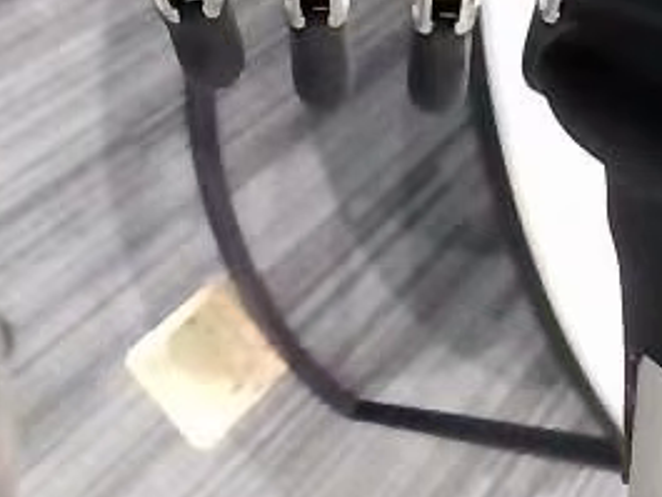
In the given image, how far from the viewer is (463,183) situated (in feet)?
2.768

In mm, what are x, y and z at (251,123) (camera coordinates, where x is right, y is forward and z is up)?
(-70, 701, 112)

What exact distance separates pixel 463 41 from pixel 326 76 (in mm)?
39

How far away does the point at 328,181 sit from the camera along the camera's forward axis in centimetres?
74.2

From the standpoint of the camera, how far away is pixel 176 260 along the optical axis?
655 mm

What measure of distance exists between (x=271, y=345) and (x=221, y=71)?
535 mm

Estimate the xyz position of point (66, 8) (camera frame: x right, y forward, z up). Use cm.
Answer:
(-20.4, 62.4, 18.6)

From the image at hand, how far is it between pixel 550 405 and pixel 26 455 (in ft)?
1.957

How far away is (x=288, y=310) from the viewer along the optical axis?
70.7 centimetres

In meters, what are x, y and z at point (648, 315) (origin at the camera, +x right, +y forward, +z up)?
(0.034, 0.078, -0.007)

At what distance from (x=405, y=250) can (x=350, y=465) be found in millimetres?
226

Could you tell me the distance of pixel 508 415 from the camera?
34.04 inches

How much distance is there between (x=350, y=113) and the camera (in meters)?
0.763

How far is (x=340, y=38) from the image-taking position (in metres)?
0.188

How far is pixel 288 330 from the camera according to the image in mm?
706

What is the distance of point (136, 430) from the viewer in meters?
0.629

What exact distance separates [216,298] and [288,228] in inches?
3.80

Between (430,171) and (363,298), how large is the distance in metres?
0.166
